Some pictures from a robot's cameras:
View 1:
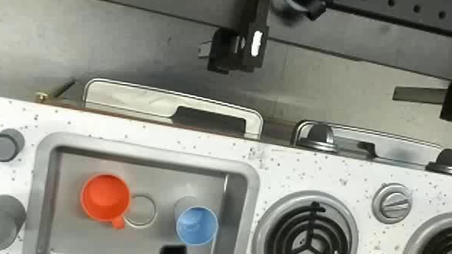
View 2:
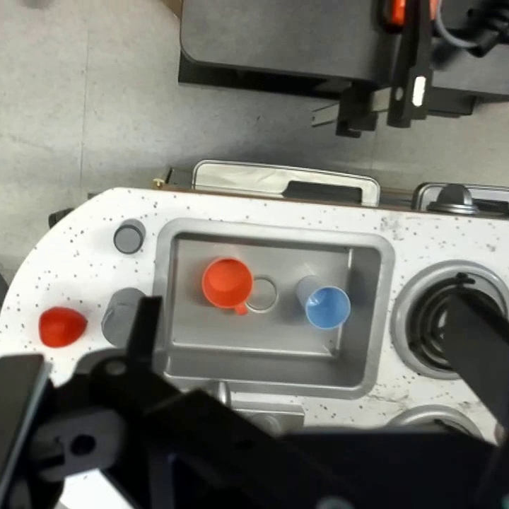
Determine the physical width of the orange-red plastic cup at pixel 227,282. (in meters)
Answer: 0.058
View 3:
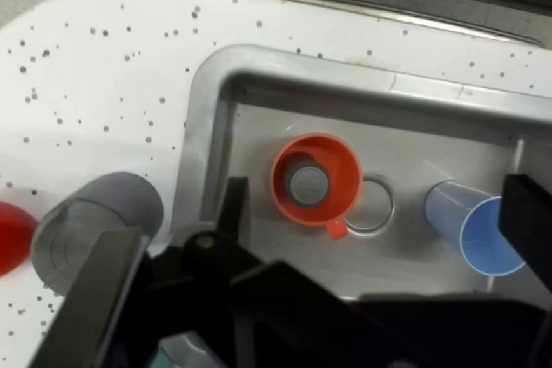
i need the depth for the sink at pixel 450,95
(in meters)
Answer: 0.260
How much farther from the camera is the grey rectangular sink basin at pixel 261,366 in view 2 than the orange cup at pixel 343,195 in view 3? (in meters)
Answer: 0.314
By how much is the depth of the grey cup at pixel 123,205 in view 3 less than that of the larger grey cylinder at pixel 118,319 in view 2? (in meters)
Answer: 0.281
